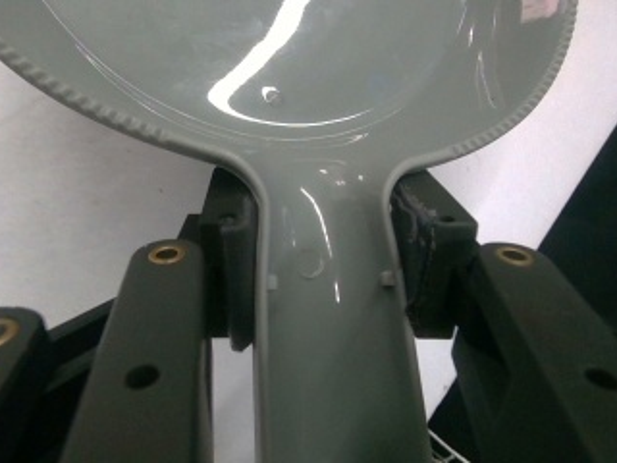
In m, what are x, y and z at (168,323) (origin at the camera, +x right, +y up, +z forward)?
(-0.020, -0.013, 0.060)

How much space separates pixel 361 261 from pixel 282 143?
0.128 ft

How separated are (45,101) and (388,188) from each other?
0.488ft

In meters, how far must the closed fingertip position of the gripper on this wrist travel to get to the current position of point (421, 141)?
0.035

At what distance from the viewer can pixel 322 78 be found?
4.66 inches

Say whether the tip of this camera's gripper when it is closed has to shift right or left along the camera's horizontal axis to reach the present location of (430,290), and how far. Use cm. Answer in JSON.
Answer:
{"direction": "right", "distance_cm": 2.4}

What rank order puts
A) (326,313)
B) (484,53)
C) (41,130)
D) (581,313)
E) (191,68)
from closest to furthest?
(581,313), (326,313), (191,68), (484,53), (41,130)

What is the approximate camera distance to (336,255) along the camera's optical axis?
0.092 m

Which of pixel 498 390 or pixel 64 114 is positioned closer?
pixel 498 390

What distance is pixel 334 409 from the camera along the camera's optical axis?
0.079 meters

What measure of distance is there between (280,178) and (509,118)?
64 mm

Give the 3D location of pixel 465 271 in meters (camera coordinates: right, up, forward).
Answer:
(0.030, -0.008, 0.081)

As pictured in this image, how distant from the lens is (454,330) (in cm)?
8.7

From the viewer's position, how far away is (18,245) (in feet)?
0.468

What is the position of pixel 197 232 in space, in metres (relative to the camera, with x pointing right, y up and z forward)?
(-0.023, 0.000, 0.087)

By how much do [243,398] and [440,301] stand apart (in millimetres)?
88

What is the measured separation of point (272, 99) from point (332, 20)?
35 mm

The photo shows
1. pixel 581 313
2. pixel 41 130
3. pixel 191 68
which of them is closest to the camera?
pixel 581 313

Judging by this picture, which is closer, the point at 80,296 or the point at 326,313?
the point at 326,313

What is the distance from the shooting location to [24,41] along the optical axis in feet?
0.269

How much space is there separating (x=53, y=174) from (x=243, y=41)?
9.5 centimetres

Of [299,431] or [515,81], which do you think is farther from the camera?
[515,81]

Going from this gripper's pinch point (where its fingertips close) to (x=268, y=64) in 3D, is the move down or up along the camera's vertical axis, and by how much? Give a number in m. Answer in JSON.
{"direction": "up", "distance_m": 0.041}

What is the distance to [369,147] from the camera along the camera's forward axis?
0.361ft

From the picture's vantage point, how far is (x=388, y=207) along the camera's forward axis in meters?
0.093

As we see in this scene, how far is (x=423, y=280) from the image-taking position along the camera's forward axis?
0.083 m

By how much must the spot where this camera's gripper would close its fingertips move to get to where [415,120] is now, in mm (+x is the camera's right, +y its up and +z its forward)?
(30, 27, 11)
